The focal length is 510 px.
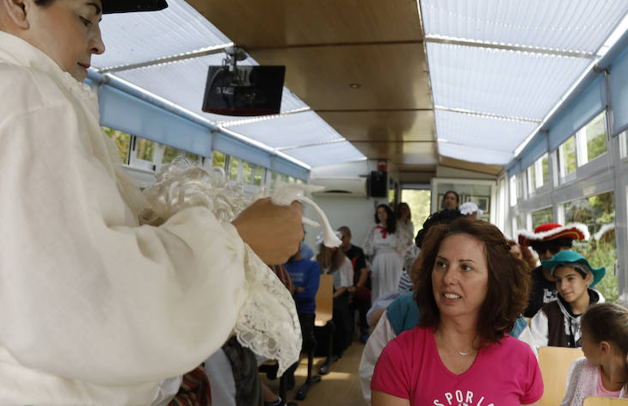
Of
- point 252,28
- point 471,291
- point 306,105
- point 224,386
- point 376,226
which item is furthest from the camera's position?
point 376,226

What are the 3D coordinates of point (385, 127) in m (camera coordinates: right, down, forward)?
(0.90, -0.94, 6.34)

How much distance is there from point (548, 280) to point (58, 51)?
3.27 m

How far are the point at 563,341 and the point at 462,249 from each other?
162 cm

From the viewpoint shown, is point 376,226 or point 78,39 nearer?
point 78,39

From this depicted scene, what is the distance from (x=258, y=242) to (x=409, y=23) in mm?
2686

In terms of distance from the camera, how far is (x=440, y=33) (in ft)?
10.8

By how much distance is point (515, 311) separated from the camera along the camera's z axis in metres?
1.81

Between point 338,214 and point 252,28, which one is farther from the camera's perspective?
point 338,214

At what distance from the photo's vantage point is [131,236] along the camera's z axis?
1.94ft

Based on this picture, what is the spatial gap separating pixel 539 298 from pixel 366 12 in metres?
2.09

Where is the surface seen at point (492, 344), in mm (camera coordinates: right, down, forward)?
(614, 486, 1725)

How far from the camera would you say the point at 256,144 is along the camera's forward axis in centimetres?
702

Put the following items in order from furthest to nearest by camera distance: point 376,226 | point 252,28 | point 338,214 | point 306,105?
1. point 338,214
2. point 376,226
3. point 306,105
4. point 252,28

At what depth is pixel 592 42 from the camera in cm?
309

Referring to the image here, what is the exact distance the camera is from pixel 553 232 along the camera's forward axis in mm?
3433

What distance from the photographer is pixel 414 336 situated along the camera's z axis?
5.80ft

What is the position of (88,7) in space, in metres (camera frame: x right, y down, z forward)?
(-0.35, -0.30, 0.81)

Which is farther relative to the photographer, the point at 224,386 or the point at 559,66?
the point at 559,66

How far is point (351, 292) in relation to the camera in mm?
6864

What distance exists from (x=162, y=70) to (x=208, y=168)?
3.40 m

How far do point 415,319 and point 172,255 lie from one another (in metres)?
1.76

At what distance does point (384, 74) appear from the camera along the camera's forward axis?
4155 millimetres
